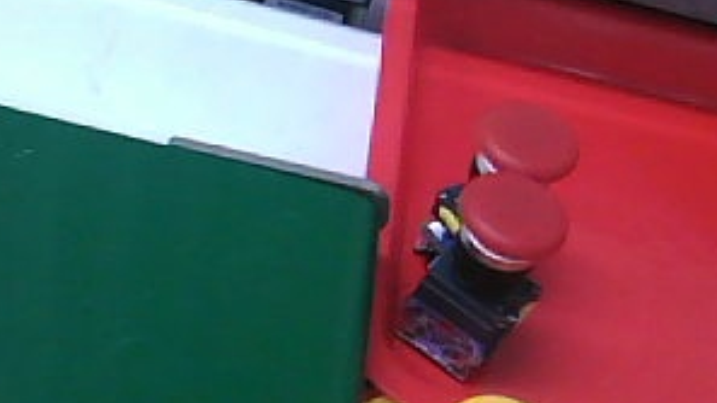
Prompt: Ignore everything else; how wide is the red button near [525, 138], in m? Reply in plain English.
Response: The true width of the red button near [525, 138] is 0.036 m.

